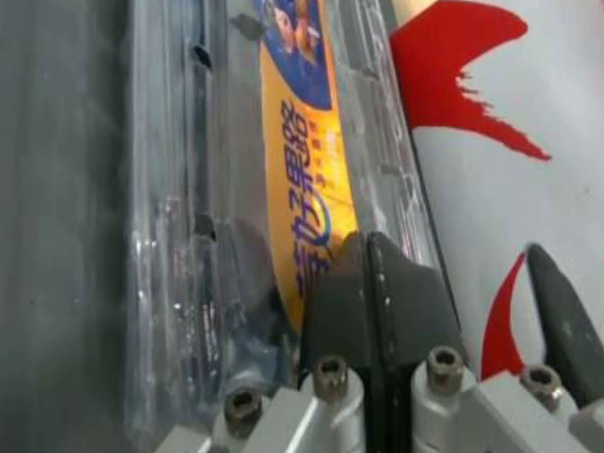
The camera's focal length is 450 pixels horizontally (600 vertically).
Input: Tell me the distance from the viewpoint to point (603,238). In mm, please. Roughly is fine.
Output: 244 mm from the camera.
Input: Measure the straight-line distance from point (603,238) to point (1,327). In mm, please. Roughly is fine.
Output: They're about 278 mm apart.
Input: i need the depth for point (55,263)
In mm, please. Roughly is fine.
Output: Roughly 100 mm from the viewpoint.
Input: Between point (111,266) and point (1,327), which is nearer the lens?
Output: point (1,327)
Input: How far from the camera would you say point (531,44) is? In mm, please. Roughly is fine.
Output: About 286 mm.
